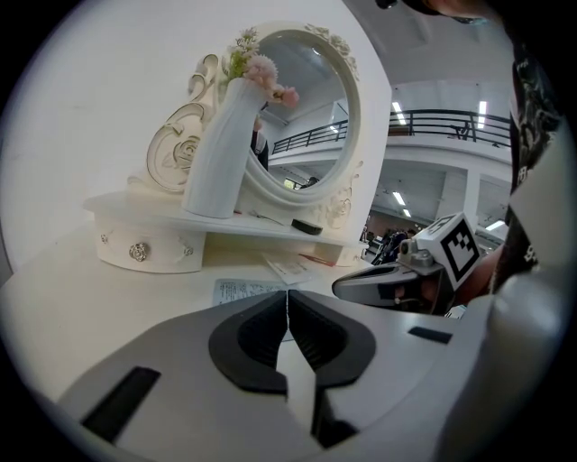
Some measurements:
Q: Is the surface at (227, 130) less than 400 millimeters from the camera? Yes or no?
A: Yes.
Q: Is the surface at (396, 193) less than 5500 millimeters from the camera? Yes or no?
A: Yes.
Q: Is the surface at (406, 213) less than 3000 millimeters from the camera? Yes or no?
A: No.
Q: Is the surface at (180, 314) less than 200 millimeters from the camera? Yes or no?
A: Yes.
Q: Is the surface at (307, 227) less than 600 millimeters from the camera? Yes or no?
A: Yes.
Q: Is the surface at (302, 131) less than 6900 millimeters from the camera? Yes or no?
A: Yes.
